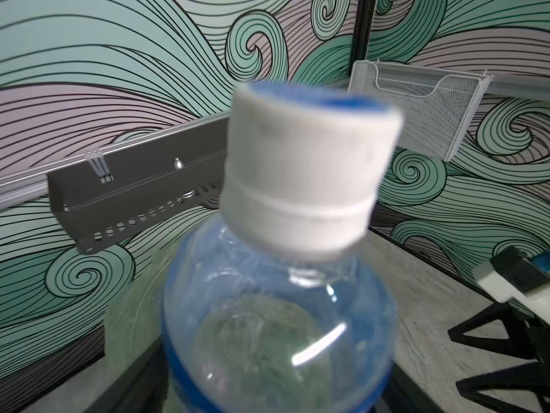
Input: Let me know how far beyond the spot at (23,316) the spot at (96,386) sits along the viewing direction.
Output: 60 millimetres
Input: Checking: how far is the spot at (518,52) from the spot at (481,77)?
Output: 61 millimetres
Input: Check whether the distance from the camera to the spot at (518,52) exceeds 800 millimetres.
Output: no
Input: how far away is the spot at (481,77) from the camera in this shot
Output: 474 millimetres
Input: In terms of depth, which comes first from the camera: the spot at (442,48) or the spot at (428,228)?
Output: the spot at (442,48)
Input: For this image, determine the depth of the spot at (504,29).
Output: 462 millimetres
